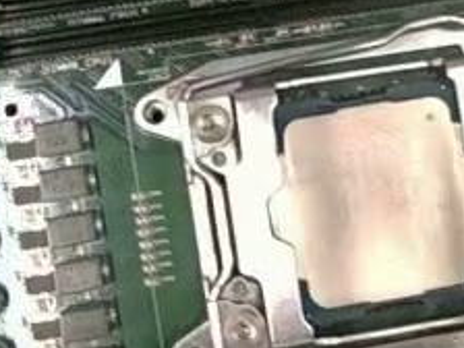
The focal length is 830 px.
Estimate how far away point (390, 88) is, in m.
0.189
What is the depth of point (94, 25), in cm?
18.8
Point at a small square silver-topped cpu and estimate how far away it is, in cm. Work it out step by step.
Position in the image: (384, 189)
Endpoints: (367, 103), (390, 301)
Span in pixels = sqrt((390 - 367)**2 + (301 - 103)**2) = 199 px
True span ~ 4.4 cm
Distance = focal length * true span / span in pixels = 830 * 4.4 / 199 = 18.4 cm
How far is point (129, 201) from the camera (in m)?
0.187
